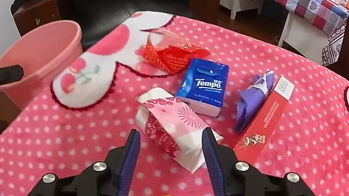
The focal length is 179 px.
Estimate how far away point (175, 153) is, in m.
0.17
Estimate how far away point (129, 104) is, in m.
0.22
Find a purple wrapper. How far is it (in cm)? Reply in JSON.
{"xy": [254, 96], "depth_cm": 18.6}
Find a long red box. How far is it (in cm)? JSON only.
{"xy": [265, 119], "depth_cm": 15.7}
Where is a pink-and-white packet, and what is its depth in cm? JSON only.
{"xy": [173, 127], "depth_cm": 15.4}
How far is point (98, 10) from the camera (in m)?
0.80
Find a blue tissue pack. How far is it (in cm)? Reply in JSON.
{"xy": [203, 86], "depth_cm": 20.4}
